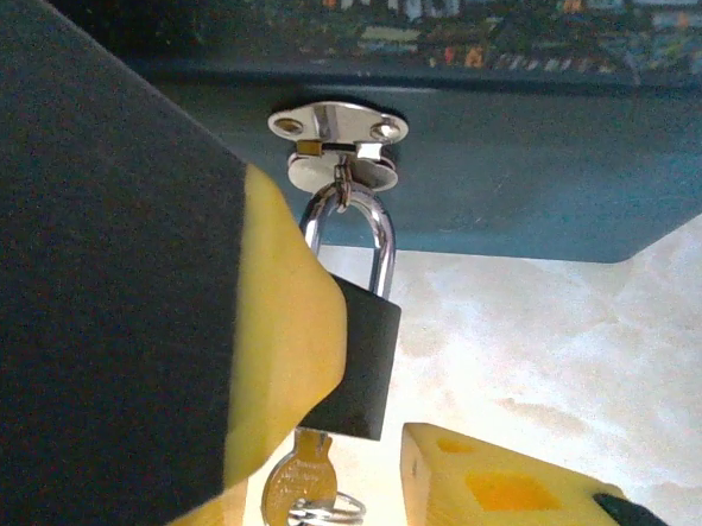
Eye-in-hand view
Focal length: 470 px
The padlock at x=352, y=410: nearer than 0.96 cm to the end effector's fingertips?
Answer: no
